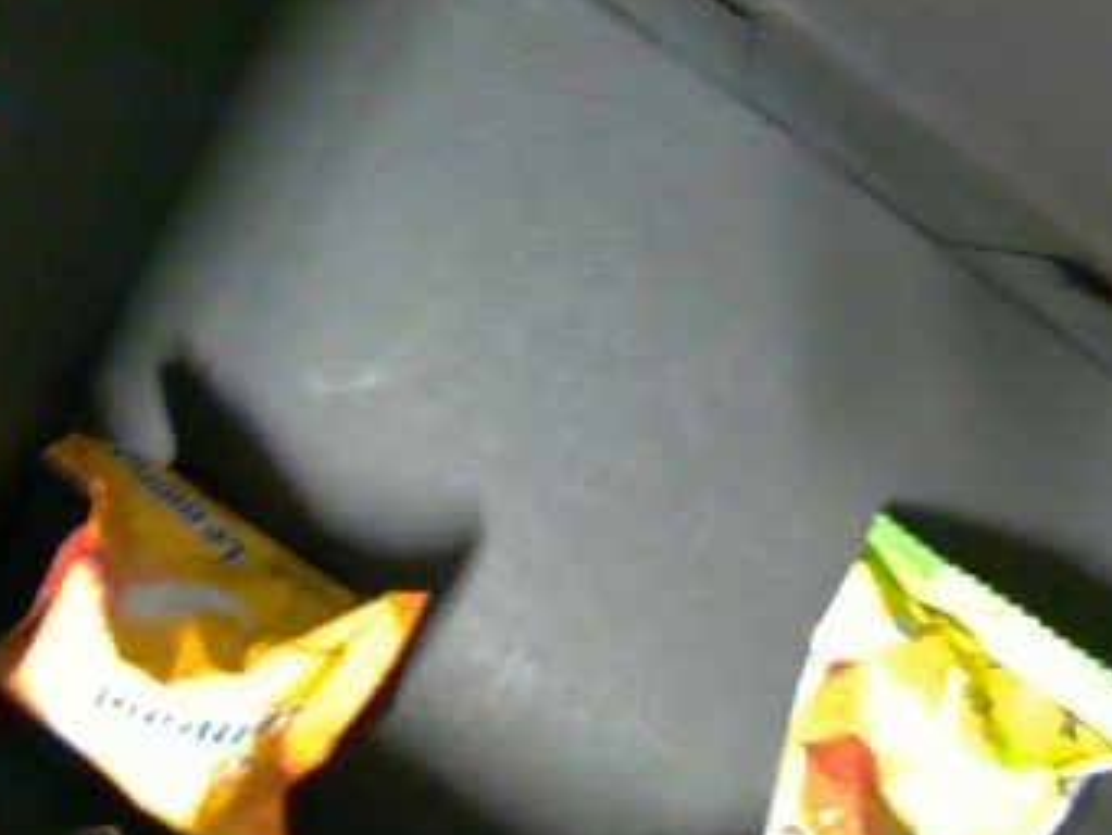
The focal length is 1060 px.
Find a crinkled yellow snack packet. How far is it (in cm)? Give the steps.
Location: (197, 657)
Edges: (43, 589), (342, 735)
Apparent size = √((342 − 43)² + (735 − 589)²) = 333 px
Real size ≈ 5.8 cm
Distance = focal length × real size / apparent size = 1060 × 5.8 / 333 = 18.5 cm
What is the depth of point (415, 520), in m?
0.20
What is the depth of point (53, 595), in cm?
18.4
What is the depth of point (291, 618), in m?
0.19
